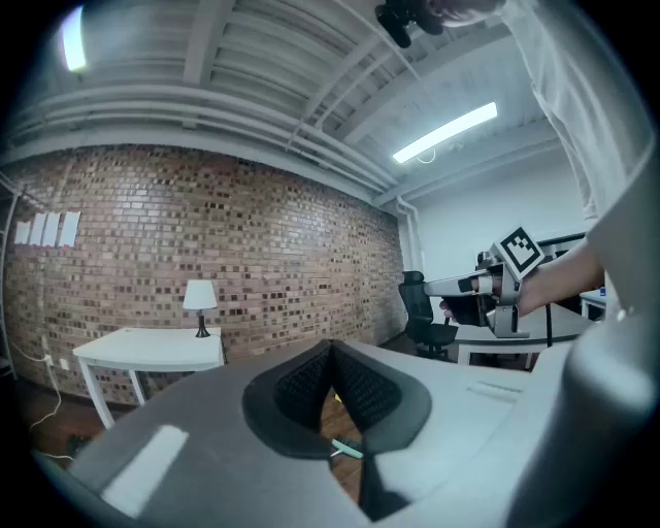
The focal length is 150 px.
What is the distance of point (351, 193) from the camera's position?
2333 millimetres

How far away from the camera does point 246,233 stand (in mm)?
1293

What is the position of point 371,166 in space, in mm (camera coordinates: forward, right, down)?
(1898, 587, -1344)

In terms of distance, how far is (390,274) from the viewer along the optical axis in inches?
104.51

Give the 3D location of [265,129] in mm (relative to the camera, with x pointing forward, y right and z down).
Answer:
(1155, -612, -1296)

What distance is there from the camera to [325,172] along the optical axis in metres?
2.044

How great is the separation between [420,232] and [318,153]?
7.184 ft

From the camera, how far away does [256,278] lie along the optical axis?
1292 millimetres

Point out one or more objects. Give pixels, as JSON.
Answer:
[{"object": "broom", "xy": [349, 449]}]

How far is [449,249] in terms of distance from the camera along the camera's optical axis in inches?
87.32

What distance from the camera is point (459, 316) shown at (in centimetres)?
21.6

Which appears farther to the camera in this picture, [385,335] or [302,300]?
[385,335]

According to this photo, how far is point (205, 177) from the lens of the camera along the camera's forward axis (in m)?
1.089

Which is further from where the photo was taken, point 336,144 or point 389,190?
point 389,190

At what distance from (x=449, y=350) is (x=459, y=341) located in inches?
16.95

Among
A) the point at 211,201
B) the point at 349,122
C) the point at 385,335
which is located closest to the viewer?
the point at 211,201

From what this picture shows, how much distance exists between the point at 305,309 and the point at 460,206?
2.859 meters

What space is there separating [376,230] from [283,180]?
172.4 centimetres
